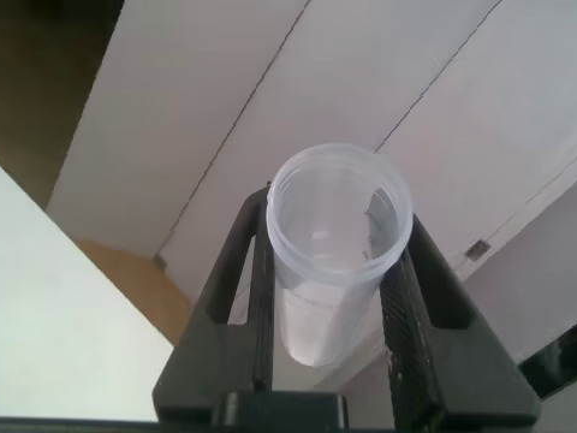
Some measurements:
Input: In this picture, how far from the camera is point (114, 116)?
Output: 115.1 centimeters
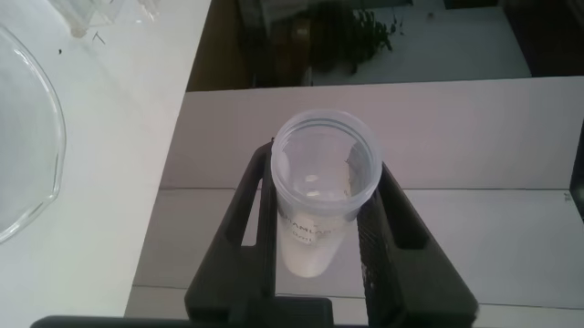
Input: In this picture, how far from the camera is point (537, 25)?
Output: 299.5 centimeters
